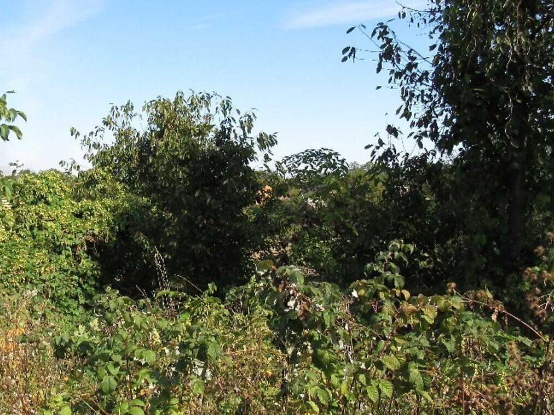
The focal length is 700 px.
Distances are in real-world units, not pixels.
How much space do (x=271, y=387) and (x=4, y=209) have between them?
4.56 metres

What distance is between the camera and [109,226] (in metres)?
8.51

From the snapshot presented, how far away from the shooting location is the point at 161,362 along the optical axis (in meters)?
3.43

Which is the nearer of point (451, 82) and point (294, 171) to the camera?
point (451, 82)

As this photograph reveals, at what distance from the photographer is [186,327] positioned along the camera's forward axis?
357 centimetres

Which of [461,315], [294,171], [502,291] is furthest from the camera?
[294,171]

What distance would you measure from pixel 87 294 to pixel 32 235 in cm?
97

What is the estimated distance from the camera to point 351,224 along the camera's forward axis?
7.12m

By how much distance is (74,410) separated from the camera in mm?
3338

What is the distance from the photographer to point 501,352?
13.1ft

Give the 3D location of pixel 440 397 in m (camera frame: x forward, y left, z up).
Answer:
(3.22, -0.75, -0.87)

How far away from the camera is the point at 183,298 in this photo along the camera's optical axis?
6.63 meters

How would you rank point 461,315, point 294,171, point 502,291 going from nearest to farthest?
1. point 461,315
2. point 502,291
3. point 294,171

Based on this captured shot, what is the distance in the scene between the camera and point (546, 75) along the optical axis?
6127 mm

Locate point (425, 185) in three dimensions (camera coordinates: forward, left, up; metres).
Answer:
(7.18, -1.50, 0.23)

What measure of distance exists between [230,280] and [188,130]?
256cm

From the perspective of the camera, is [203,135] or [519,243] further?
[203,135]

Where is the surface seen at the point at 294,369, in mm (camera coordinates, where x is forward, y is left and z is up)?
(3451, -84, -801)

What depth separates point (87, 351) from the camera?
3302 millimetres

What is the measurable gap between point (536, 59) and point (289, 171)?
291 centimetres

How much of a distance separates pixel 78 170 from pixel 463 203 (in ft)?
21.6

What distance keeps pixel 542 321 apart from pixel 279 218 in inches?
187

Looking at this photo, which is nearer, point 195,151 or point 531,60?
point 531,60
